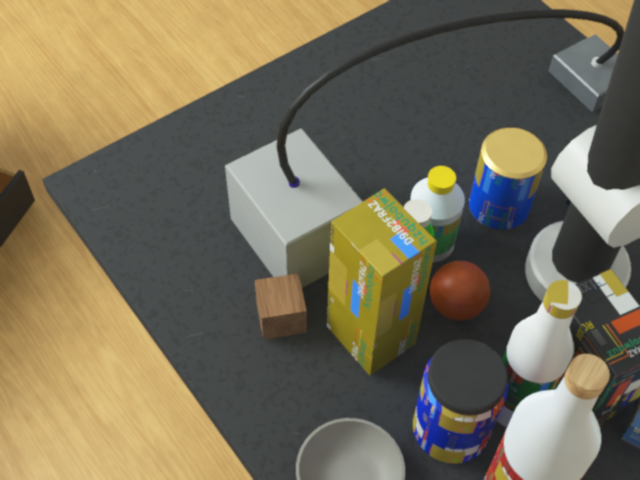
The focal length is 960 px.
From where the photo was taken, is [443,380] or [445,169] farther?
[445,169]

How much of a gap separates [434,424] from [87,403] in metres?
1.081

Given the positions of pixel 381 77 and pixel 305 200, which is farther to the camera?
pixel 381 77

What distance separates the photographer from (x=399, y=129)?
1.244 meters

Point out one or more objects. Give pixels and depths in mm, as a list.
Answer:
- cube (280, 306): 1038 mm
- bottle (540, 347): 884 mm

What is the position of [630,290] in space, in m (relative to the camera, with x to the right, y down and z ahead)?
(0.361, 0.059, 1.112)

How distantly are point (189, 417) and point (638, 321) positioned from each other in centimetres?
110.7

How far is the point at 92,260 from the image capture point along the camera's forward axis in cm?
202.8

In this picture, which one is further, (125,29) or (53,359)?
(125,29)

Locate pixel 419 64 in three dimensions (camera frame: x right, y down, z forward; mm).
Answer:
(136, -240, 1309)

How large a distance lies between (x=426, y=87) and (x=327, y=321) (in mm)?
390

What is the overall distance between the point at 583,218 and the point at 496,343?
17.6cm

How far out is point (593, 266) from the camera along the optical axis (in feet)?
3.427

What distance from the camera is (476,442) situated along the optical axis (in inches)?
37.32

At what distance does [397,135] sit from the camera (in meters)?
1.238

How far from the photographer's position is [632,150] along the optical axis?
875 millimetres

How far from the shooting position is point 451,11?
4.488ft

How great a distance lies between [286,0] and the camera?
97.61 inches
